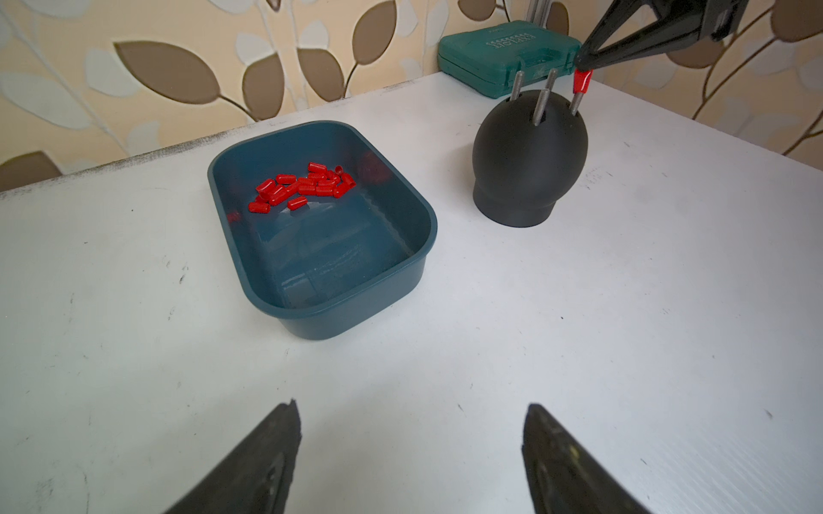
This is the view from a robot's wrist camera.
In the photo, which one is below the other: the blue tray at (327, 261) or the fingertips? the fingertips
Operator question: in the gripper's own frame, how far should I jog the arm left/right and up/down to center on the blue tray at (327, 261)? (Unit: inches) left: 3.5 inches, then down: 2.1 inches
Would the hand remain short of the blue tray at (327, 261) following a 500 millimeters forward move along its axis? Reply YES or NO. NO
